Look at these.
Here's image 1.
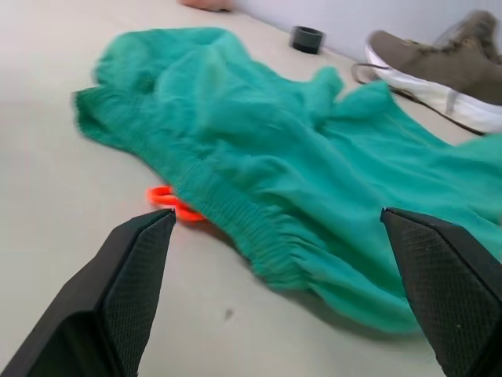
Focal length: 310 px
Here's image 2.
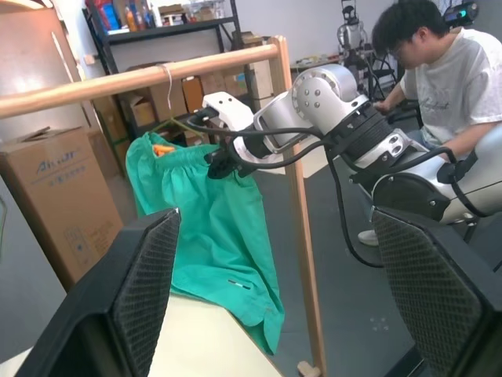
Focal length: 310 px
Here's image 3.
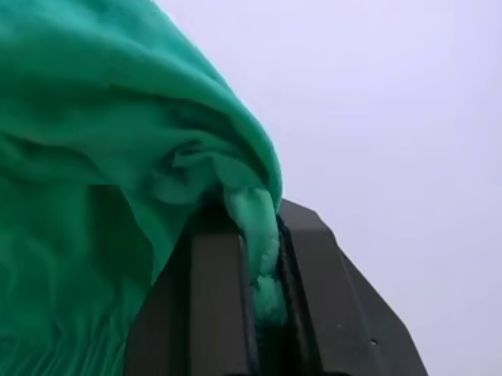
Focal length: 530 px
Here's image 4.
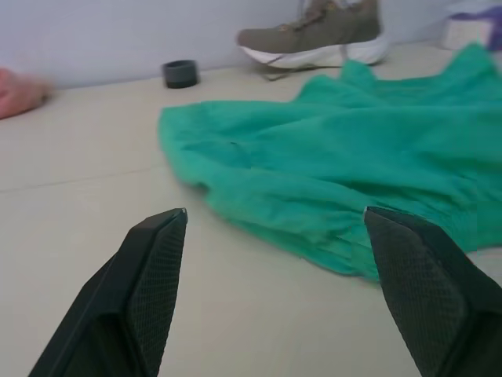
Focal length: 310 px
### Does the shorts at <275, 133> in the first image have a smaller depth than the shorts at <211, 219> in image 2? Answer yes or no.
yes

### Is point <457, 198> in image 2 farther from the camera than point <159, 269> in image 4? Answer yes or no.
yes

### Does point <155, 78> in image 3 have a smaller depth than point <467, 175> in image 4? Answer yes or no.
yes

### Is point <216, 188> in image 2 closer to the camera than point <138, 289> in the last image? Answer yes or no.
no

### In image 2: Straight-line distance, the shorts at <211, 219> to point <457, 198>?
approx. 316 millimetres

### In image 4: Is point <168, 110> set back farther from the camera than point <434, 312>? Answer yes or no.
yes

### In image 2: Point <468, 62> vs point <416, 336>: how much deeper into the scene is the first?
approx. 978 millimetres

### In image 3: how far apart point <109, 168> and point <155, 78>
approx. 18 millimetres

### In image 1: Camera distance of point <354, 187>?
approx. 175 millimetres

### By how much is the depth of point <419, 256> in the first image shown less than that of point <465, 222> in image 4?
117 millimetres

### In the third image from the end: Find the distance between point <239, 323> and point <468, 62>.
approx. 1185 millimetres

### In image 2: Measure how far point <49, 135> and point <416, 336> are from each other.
approx. 1243 millimetres

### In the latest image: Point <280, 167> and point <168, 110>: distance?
approx. 175 millimetres

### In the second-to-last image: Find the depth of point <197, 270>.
approx. 70 millimetres

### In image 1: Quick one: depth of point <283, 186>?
approx. 164 millimetres

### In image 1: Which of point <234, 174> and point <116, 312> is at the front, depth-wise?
point <116, 312>

